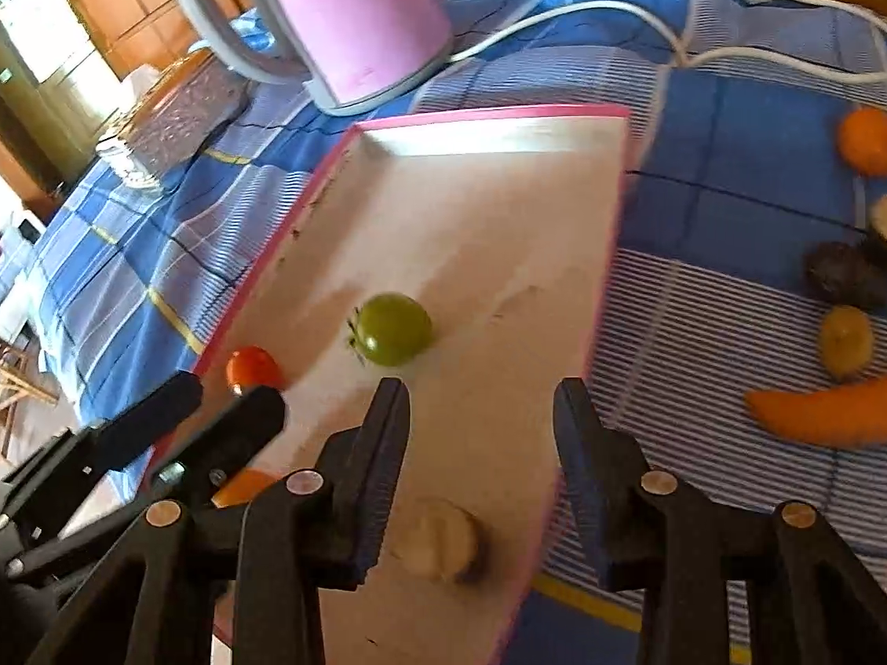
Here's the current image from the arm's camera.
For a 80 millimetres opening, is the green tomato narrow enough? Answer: Yep.
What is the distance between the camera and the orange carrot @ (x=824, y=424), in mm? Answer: The depth is 132 millimetres.
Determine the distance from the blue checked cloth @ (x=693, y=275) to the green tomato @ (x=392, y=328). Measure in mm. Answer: About 134 millimetres, straight-line.
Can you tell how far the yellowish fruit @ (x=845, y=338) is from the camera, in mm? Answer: It's 144 millimetres away.
